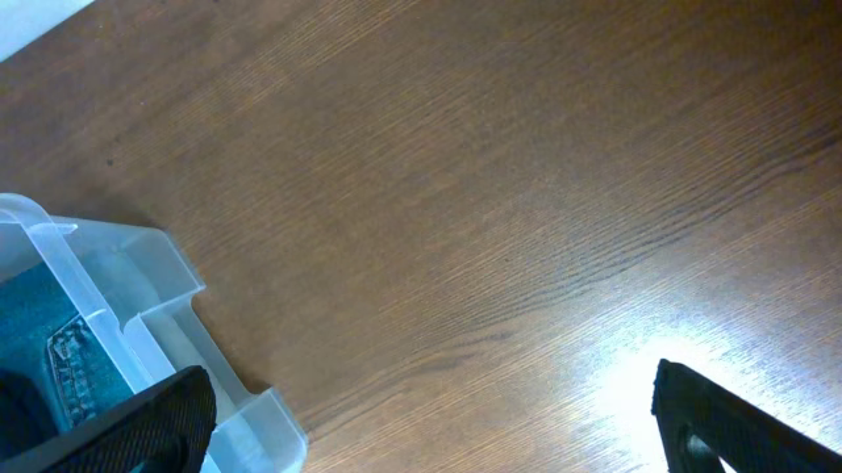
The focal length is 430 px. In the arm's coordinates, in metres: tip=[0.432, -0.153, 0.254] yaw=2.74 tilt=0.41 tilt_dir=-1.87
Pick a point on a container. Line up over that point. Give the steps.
Container: pixel (146, 256)
Going straight down, the gripper lands at: (431, 271)
Offset right in the image ≈ -0.231 m
Offset up in the image ≈ 0.011 m
Image right, in the arm's axes = (cos(yaw), sin(yaw)) = (cos(2.74), sin(2.74)) = (-0.920, 0.391)
Image up, in the arm's axes = (-sin(yaw), cos(yaw)) = (-0.391, -0.920)
Move = offset right × image right + offset up × image up = -0.231 × (-0.920, 0.391) + 0.011 × (-0.391, -0.920) = (0.208, -0.100) m
Goal = tip + move = (0.432, -0.153) + (0.208, -0.100) = (0.640, -0.253) m
Distance to move = √(0.208² + (-0.100)²) = 0.231 m
Lined up before the move (within 0.02 m)? 0.231 ≥ 0.02, so no
